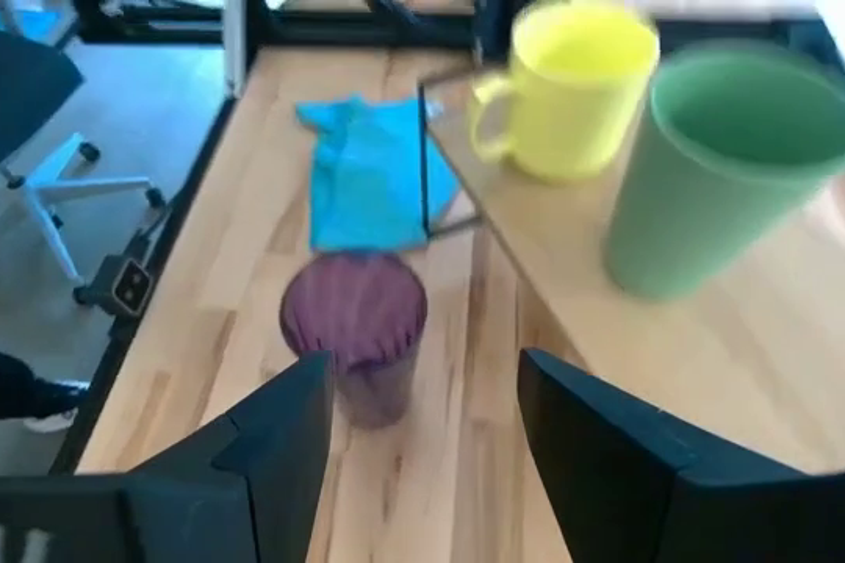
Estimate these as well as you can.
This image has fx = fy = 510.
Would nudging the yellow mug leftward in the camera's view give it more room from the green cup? yes
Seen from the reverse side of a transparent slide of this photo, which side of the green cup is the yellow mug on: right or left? right
